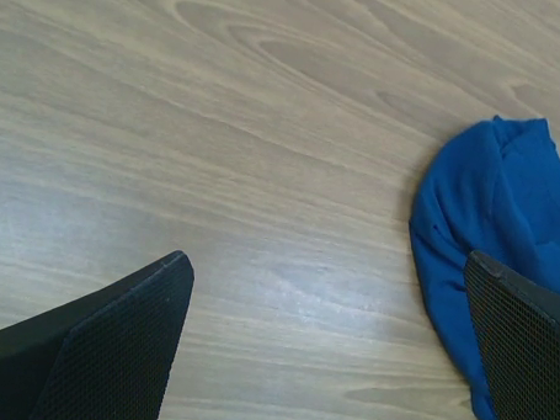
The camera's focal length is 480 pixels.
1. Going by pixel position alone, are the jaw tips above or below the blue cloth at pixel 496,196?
below
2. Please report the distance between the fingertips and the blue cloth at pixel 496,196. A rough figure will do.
approx. 9 in
